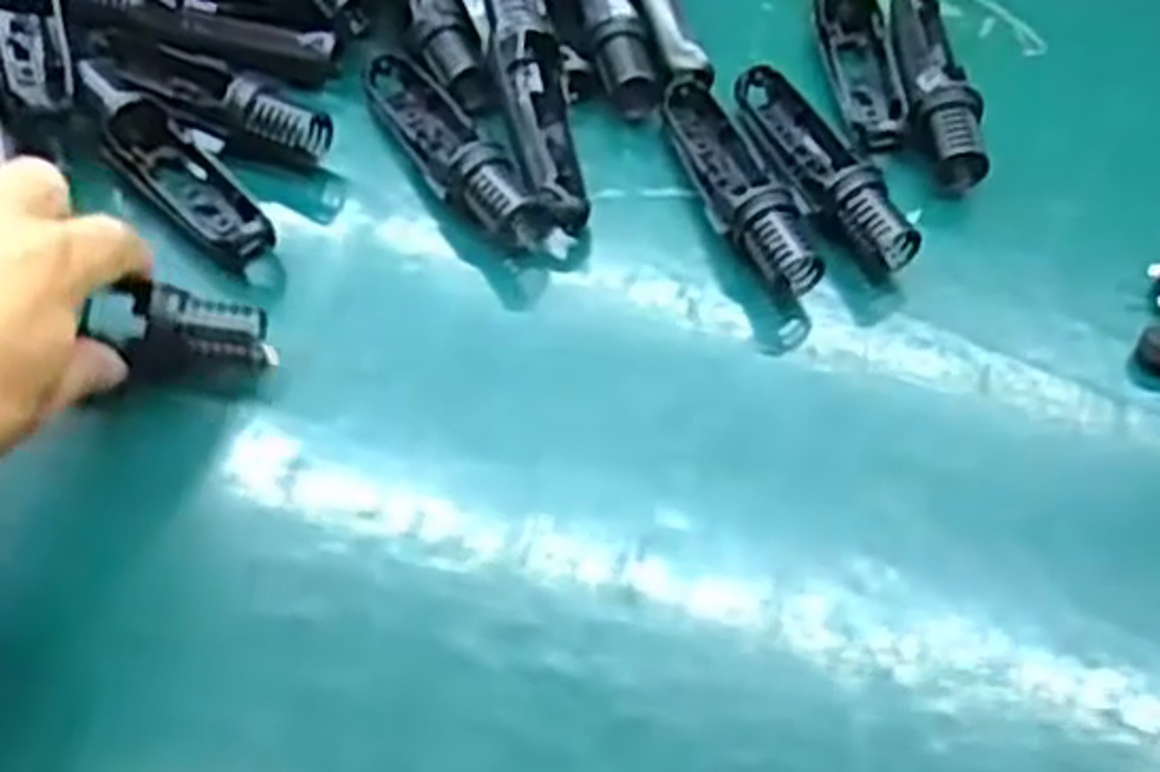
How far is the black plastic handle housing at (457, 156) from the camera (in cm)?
55.1
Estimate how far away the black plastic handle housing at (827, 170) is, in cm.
55.0
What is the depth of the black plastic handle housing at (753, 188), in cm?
54.6
